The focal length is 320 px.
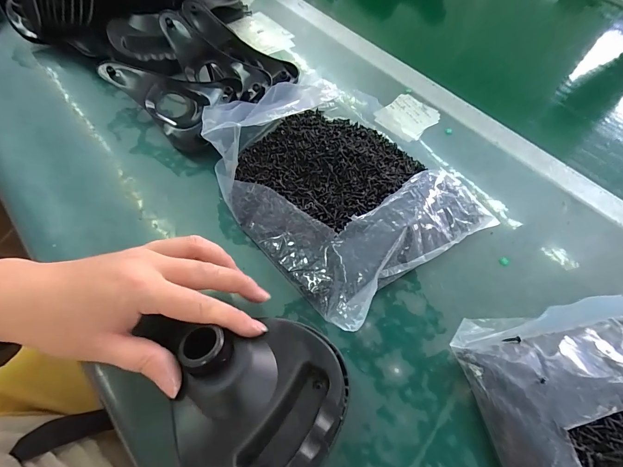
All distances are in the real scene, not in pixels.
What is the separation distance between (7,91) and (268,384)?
53.1cm

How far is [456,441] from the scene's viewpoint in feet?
0.840

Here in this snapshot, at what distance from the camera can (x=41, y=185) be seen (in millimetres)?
371

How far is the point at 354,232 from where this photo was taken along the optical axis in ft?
1.000

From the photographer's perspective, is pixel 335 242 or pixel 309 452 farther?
pixel 335 242

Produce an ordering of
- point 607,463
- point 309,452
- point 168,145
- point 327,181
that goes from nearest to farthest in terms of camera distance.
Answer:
point 309,452, point 607,463, point 327,181, point 168,145

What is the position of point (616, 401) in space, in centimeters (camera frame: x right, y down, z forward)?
(22.8, 12.5, 24.2)

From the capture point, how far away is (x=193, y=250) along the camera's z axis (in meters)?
0.238

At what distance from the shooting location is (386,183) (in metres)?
0.344

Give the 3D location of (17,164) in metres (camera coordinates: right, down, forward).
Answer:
(-0.335, -0.079, 0.370)

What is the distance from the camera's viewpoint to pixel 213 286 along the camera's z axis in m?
0.235

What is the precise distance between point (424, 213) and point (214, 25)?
35.6 centimetres

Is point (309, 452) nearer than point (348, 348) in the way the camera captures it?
Yes

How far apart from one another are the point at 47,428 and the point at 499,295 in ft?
1.367

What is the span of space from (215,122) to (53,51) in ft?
1.075

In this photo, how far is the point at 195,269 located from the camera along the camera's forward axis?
0.230 m

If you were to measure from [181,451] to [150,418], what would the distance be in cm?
9.8

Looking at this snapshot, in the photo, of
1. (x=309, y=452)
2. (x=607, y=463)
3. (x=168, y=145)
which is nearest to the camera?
(x=309, y=452)

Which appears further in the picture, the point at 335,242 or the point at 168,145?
the point at 168,145

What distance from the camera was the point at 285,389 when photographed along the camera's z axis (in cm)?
21.9

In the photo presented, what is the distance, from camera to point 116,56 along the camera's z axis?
0.431 m

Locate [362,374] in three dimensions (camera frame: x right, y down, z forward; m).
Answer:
(0.044, 0.121, 0.277)

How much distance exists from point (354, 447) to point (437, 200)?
0.765ft
